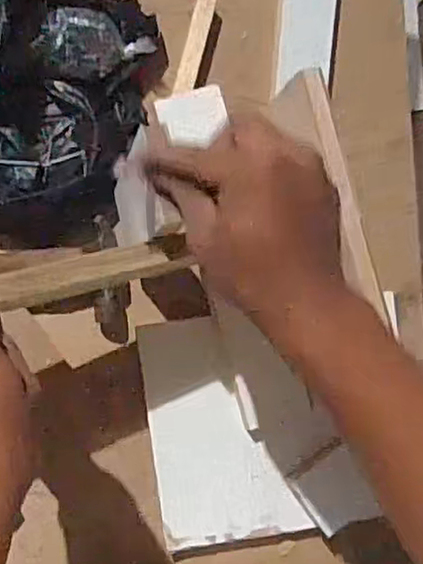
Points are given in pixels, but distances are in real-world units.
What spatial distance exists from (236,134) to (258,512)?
354 millimetres

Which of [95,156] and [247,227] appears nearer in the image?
[247,227]

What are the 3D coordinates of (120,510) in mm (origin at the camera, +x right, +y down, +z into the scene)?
(-85, 212, 569)

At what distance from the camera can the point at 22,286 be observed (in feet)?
1.343

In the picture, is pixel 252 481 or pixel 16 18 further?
pixel 252 481

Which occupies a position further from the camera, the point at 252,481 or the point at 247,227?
the point at 252,481

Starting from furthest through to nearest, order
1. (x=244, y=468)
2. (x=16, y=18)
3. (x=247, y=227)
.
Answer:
1. (x=244, y=468)
2. (x=16, y=18)
3. (x=247, y=227)

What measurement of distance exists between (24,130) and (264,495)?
38.5 centimetres

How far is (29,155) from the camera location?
543 millimetres

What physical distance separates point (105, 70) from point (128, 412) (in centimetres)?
29.9

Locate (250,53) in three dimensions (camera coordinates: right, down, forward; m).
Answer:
(0.032, -0.200, 0.593)

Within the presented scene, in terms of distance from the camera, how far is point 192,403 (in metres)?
0.567

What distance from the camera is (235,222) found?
13.83 inches

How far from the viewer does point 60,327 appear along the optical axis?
1.805ft

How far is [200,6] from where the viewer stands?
1.892ft

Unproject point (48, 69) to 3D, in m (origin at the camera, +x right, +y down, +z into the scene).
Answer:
(-0.137, -0.176, 0.539)

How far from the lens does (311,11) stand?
59.4cm

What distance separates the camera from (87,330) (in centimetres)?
55.9

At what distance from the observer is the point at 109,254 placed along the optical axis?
434 mm

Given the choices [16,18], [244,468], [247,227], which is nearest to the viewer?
[247,227]

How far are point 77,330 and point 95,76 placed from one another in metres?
0.218

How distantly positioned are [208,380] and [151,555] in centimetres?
17.2

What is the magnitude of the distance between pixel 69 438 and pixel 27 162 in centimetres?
24.7
